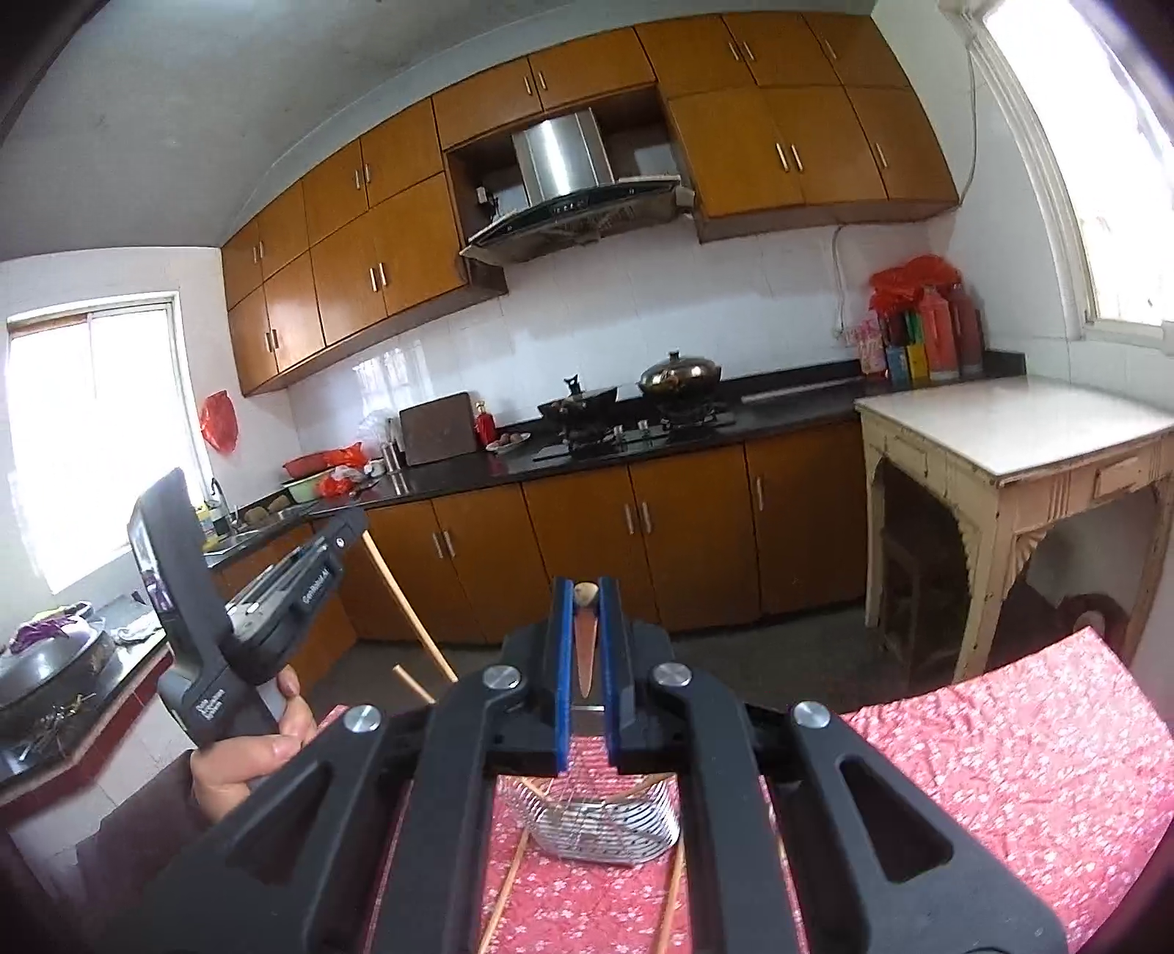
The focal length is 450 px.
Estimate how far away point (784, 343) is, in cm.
173.1
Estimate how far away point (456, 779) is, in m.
0.054
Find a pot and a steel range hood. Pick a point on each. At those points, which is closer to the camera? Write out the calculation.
Pot: pixel (679, 379), depth ~ 152.1 cm
Steel range hood: pixel (580, 203), depth ~ 134.1 cm
Compare the depths: 134.1 < 152.1
Closer: steel range hood
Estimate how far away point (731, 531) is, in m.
1.439
